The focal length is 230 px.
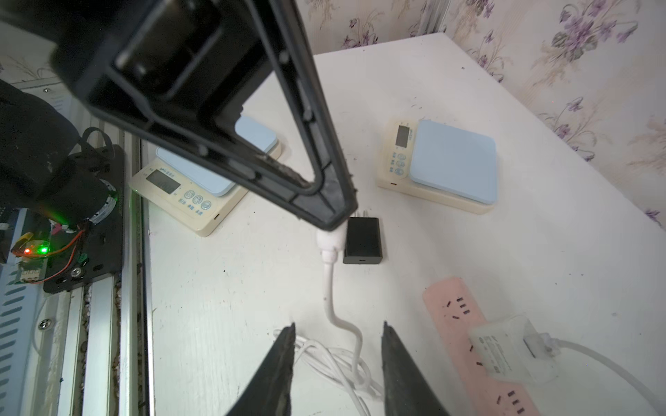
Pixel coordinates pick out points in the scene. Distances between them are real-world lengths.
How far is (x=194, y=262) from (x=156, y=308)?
5.7 centimetres

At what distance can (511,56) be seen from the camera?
1.666 ft

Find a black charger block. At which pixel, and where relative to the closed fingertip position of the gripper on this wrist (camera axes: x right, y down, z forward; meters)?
(362,242), offset (0.033, -0.010, 0.189)

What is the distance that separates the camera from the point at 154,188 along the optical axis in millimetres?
311

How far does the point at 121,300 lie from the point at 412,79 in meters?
0.591

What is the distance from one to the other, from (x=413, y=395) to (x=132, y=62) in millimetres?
110

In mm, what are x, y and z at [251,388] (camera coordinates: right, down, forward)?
(-23, 47, 65)

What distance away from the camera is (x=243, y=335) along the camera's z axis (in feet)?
0.832

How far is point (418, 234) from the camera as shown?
0.325 m

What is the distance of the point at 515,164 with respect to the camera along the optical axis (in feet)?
1.327

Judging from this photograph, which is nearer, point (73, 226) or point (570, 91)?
point (73, 226)

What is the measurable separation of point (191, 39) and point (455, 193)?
34.3 centimetres

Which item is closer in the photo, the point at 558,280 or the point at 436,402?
the point at 436,402

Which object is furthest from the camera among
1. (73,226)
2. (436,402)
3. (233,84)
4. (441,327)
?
(73,226)

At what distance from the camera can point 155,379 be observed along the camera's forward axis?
0.757 feet

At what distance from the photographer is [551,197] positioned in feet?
1.228

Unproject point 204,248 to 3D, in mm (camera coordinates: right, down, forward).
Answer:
(-166, 49, 297)

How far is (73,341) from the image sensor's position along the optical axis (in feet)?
0.785
